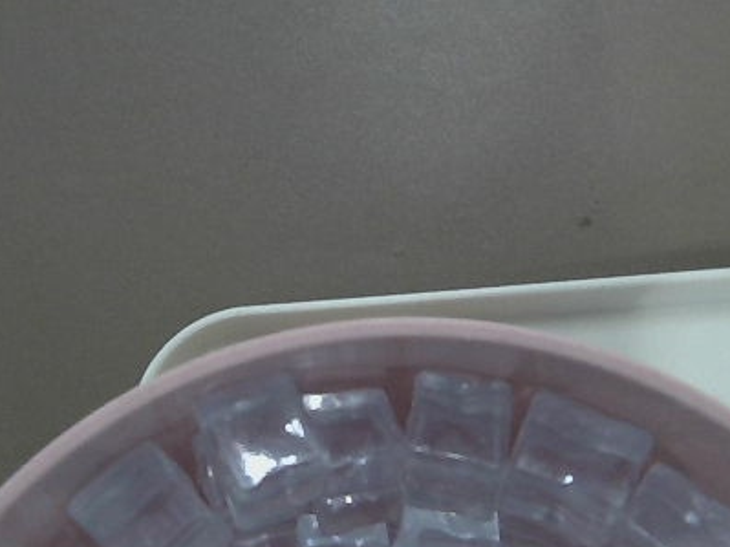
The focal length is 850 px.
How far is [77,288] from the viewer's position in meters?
0.250

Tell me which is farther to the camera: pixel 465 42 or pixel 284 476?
pixel 465 42

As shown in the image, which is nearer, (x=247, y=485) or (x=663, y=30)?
(x=247, y=485)

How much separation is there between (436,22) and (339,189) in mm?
59

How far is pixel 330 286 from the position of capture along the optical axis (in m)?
0.251

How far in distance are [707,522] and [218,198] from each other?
0.514ft

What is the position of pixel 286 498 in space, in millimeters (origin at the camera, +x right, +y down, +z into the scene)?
(-16, 47, 172)

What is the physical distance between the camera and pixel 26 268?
250mm

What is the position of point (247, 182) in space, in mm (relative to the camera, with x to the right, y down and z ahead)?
(-35, -27, 254)

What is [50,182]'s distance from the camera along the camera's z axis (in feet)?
0.831

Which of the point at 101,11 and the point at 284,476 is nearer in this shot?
the point at 284,476

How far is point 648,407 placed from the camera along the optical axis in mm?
156

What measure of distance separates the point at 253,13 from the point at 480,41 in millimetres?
69

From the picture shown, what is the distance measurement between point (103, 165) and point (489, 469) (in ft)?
0.491

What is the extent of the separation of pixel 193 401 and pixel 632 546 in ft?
0.311

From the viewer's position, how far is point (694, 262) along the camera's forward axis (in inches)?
9.98

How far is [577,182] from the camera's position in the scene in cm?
25.6

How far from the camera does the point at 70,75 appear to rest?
258mm

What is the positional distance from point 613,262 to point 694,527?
9.7cm

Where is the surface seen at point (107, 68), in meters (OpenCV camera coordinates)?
(-0.079, -0.063, 0.258)

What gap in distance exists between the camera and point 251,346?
0.153 metres
